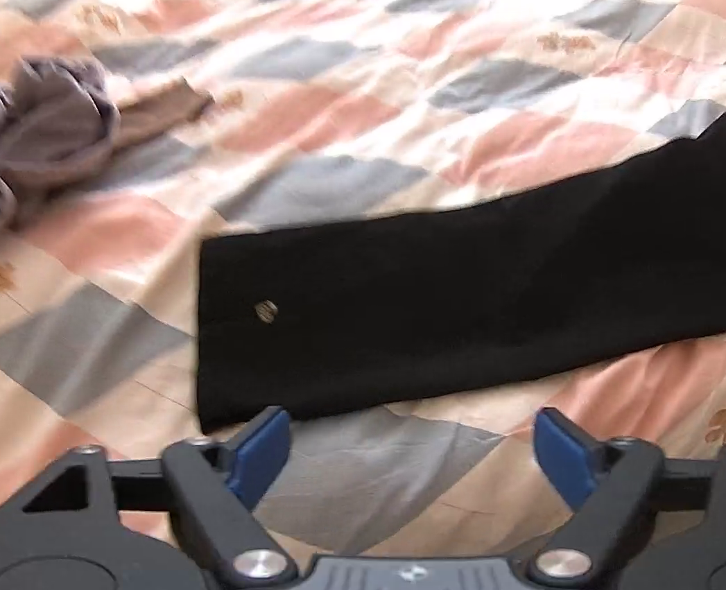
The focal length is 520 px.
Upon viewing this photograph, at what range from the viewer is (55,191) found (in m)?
0.513

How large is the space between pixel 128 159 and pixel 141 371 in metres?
0.295

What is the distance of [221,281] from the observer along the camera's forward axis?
1.400 ft

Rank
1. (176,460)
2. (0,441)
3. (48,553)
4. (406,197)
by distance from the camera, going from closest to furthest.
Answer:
(48,553) → (176,460) → (0,441) → (406,197)

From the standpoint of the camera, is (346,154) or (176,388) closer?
(176,388)

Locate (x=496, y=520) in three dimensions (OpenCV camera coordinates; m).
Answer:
(0.093, 0.162, 0.336)

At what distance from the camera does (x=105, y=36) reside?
69.3 centimetres

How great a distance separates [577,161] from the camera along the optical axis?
1.536 ft

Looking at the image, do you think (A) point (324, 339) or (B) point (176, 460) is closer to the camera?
(B) point (176, 460)

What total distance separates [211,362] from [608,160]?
1.361ft

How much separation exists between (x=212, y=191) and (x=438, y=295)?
0.263 m

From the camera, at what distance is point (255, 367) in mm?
395

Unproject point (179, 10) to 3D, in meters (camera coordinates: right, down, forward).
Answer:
(-0.341, -0.505, 0.784)

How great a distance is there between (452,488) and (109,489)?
29.8cm

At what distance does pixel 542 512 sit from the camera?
0.338 metres

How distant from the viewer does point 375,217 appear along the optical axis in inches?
17.63

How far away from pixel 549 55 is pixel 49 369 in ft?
2.197

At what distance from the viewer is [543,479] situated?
0.335 m

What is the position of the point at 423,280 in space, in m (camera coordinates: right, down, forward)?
(0.049, -0.012, 0.417)

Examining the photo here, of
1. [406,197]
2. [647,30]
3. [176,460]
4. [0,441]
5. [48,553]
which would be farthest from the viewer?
[647,30]

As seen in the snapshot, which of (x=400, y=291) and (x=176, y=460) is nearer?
(x=176, y=460)

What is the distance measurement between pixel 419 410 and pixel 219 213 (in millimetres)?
272

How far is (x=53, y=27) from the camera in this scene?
65.0 centimetres
